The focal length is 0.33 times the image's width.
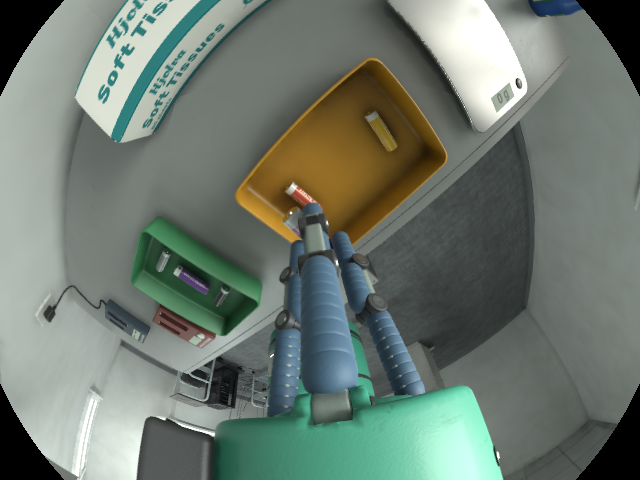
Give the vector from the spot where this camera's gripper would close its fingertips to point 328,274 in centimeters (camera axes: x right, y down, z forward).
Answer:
(0.5, 1.3, -9.5)

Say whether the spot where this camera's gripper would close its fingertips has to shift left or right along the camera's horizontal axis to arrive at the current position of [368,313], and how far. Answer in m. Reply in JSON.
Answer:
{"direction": "right", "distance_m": 0.030}

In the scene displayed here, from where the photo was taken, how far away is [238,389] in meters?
2.736

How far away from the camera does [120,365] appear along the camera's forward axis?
1670mm

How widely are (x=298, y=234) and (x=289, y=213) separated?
0.064ft

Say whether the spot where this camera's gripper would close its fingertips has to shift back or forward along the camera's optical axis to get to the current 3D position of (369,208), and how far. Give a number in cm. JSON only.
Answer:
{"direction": "forward", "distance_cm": 8.4}

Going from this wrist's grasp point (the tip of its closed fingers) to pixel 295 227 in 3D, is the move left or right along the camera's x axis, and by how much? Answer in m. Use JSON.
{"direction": "left", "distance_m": 0.019}

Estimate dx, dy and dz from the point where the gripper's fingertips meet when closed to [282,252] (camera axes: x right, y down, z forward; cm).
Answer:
(-5.2, 1.8, 12.0)

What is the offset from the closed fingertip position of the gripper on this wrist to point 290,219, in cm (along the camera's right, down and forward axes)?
(-2.2, -1.7, -0.8)

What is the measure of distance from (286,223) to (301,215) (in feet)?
0.046

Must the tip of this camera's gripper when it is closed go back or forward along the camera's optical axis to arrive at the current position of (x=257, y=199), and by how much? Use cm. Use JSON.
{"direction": "forward", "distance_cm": 6.3}

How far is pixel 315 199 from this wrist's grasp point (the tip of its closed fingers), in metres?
0.093

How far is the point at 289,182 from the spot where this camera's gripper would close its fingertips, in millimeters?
99

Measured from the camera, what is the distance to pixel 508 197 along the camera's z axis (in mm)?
1215

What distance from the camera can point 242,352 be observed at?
1967 millimetres

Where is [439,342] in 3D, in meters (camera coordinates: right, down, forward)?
(1.661, 1.424, 2.372)

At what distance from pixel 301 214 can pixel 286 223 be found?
0.047ft

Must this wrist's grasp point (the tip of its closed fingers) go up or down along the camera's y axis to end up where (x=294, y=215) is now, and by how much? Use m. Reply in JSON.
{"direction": "up", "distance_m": 0.020}

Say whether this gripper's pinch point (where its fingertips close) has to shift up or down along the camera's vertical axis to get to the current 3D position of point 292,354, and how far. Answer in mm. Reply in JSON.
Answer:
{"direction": "down", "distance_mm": 64}

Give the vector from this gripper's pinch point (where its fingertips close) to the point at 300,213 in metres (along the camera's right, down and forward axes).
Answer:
(-0.015, -0.022, -0.004)
